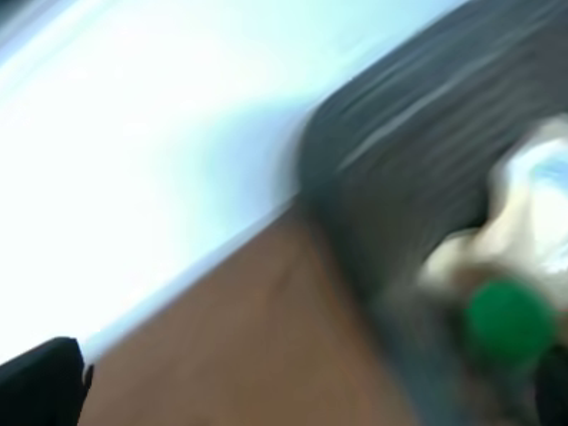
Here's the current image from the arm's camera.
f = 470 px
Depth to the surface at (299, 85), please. 50.4 centimetres.
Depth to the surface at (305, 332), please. 56.7 centimetres.
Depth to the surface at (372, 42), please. 50.6 centimetres.
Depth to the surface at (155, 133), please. 47.6 centimetres.
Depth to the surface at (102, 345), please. 69.5 centimetres.
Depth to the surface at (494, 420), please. 43.2 centimetres.
